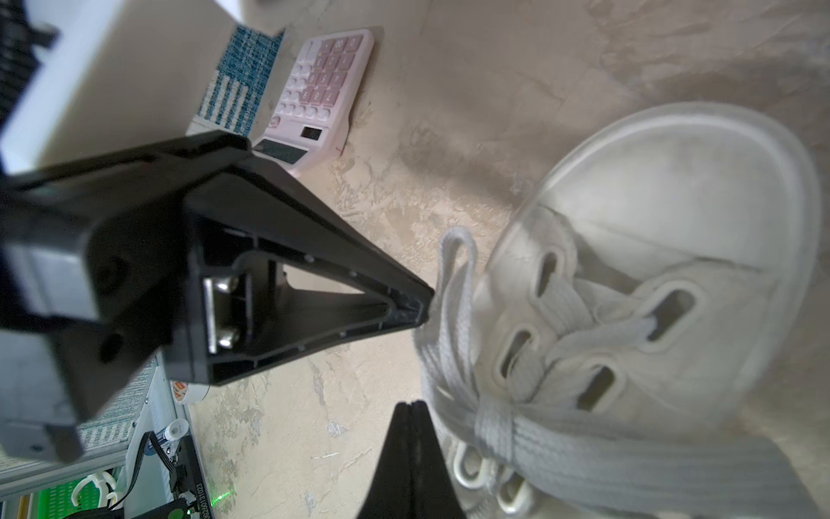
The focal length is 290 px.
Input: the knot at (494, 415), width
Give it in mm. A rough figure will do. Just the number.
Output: 11
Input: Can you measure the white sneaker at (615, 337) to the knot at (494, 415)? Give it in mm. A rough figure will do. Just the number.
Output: 44
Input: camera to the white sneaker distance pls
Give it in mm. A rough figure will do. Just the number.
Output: 92
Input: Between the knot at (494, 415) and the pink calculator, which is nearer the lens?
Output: knot
